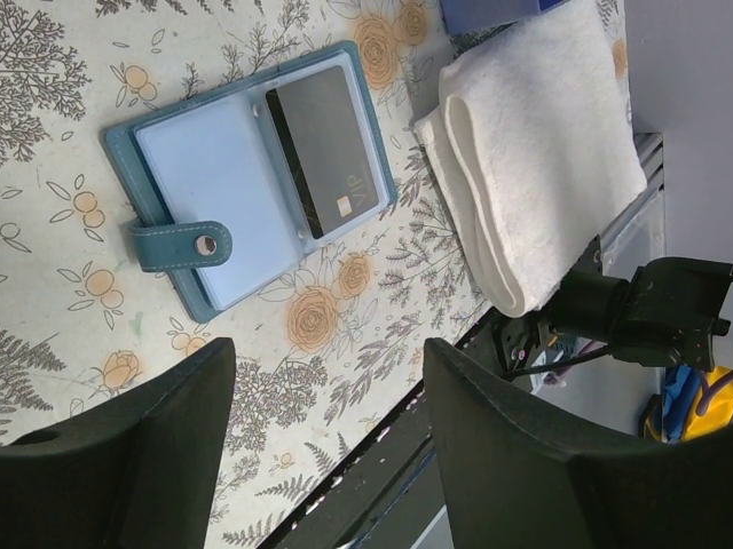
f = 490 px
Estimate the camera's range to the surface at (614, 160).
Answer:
approximately 43.7 centimeters
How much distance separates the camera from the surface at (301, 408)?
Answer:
approximately 31.3 centimeters
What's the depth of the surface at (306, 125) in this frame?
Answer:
approximately 26.8 centimeters
